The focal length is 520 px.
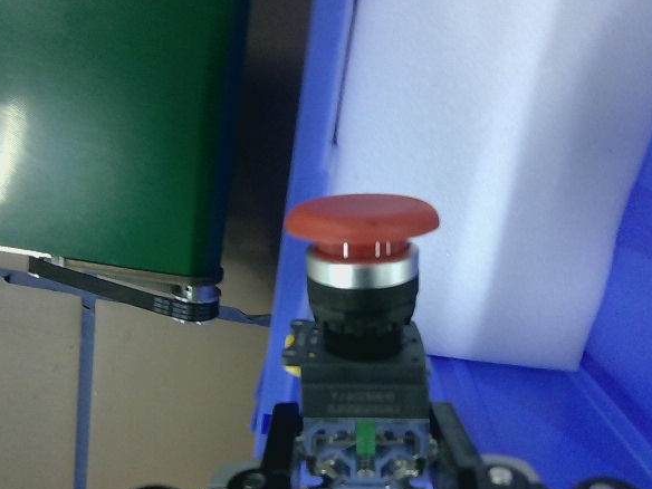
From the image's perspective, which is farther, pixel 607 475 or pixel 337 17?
pixel 607 475

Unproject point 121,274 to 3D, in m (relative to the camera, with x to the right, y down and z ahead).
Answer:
(-0.110, 0.016, 0.278)

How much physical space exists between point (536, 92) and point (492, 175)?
0.050 meters

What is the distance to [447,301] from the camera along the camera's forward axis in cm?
32.0

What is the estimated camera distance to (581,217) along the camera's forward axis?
0.303 m

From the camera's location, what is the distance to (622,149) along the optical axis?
0.292 m

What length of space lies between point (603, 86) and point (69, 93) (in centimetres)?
27.9

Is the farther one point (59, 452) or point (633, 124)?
point (59, 452)

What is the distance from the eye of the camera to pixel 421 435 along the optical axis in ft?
0.443

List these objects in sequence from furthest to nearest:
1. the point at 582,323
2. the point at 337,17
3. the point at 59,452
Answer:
1. the point at 59,452
2. the point at 582,323
3. the point at 337,17

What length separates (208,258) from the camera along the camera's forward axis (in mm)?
278

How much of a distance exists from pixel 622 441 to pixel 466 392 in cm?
8.2

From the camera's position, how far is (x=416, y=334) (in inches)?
5.85

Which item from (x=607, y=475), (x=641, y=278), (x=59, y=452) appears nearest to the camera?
(x=607, y=475)

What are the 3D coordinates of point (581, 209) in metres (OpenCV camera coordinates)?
(0.148, -0.020, 0.302)

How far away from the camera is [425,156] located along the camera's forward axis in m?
0.297

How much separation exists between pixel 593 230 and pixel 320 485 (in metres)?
0.241

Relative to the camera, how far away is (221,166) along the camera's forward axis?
0.267 metres

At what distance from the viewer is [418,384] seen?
5.27 inches

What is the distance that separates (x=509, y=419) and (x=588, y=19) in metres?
0.218

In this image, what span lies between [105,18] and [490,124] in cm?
20.5

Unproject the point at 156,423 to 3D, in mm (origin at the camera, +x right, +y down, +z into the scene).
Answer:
(-126, 134, 387)

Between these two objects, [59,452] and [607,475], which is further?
[59,452]
